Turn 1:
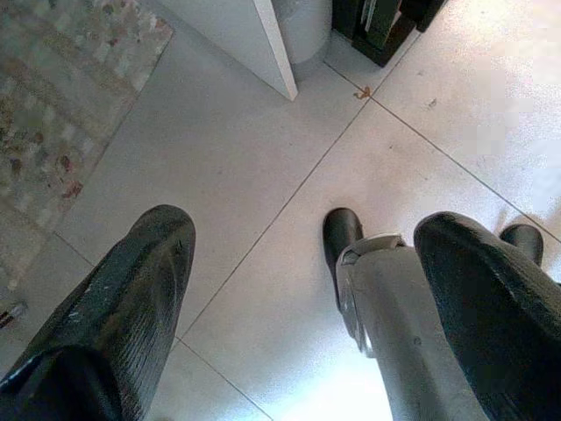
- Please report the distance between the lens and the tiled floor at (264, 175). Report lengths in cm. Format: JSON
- {"value_cm": 64.1}
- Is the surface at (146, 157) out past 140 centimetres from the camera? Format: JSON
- {"value": false}
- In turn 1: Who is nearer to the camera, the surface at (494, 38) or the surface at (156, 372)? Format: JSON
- {"value": "surface at (156, 372)"}
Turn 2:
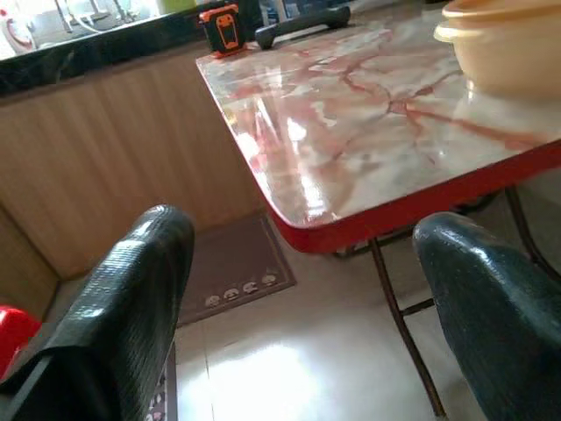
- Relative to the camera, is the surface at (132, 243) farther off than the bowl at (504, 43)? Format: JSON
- {"value": false}
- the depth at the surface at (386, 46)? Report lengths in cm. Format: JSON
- {"value_cm": 51.7}
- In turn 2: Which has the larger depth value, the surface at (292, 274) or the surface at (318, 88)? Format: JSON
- {"value": "surface at (292, 274)"}
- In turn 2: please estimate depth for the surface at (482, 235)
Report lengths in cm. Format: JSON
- {"value_cm": 8.0}
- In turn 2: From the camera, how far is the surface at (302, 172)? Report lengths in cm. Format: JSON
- {"value_cm": 25.2}
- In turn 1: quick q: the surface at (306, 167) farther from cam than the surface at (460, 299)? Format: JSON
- {"value": true}
